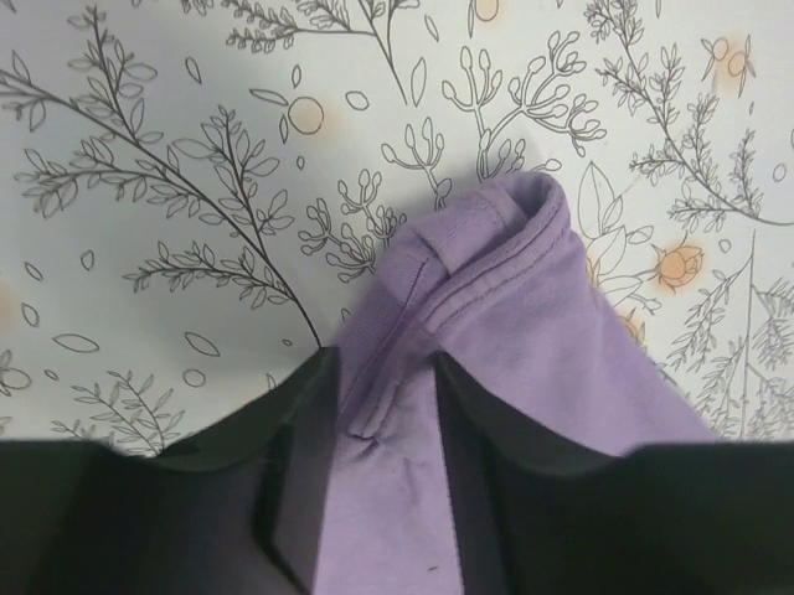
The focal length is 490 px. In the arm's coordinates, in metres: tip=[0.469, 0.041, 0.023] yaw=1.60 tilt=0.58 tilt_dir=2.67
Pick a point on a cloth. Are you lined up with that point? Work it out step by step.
Cloth: pixel (480, 282)
Where the gripper would land: (380, 356)
Offset right in the picture ≈ 0.030 m
Offset up in the picture ≈ 0.024 m
Picture right, in the arm's axes = (cos(yaw), sin(yaw)) = (cos(1.60), sin(1.60)) = (-0.029, 1.000)
Picture up, in the arm's axes = (-sin(yaw), cos(yaw)) = (-1.000, -0.029)
Move = offset right * picture right + offset up * picture up = 0.030 * (-0.029, 1.000) + 0.024 * (-1.000, -0.029) = (-0.025, 0.029) m
Target = tip + move = (0.469, 0.041) + (-0.025, 0.029) = (0.444, 0.070) m
Length of the move = sqrt((-0.025)^2 + 0.029^2) = 0.038 m
Lined up (within 0.02 m)? 0.038 >= 0.02, so no
